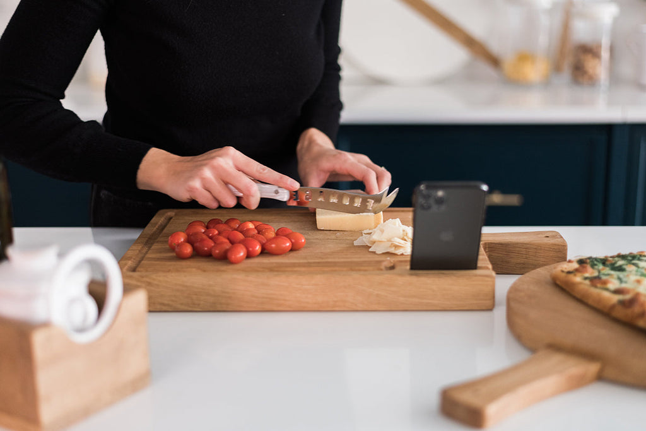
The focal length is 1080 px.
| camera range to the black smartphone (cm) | 120 |
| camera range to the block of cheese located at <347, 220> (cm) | 139 |
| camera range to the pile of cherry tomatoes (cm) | 130 |
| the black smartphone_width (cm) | 8 |
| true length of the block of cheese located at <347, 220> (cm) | 9 |
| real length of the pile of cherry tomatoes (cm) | 16 |
